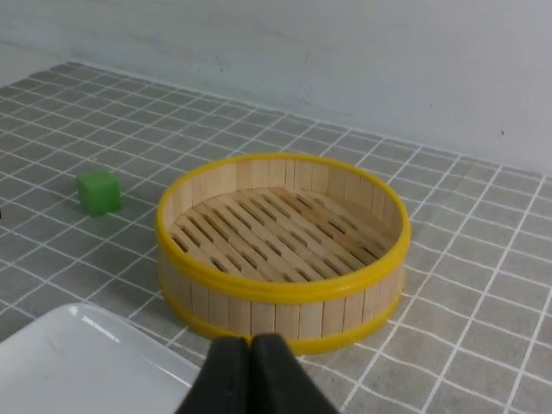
**The small green cube at (x=98, y=191) vs pixel (x=437, y=368): is the first one nearer the camera? (Y/N)**
N

**does pixel (x=164, y=371) exceed 21 centimeters in distance from the camera
(Y/N)**
Y

**Say which is nearer to the lens: pixel (x=196, y=86) or pixel (x=22, y=32).**
Out of pixel (x=196, y=86) and pixel (x=22, y=32), closest to the camera is pixel (x=196, y=86).

**How far off is pixel (x=140, y=330) from the small green cube at (x=98, y=191)?**
Between the small green cube at (x=98, y=191) and pixel (x=140, y=330), the distance is 19.4 centimeters.

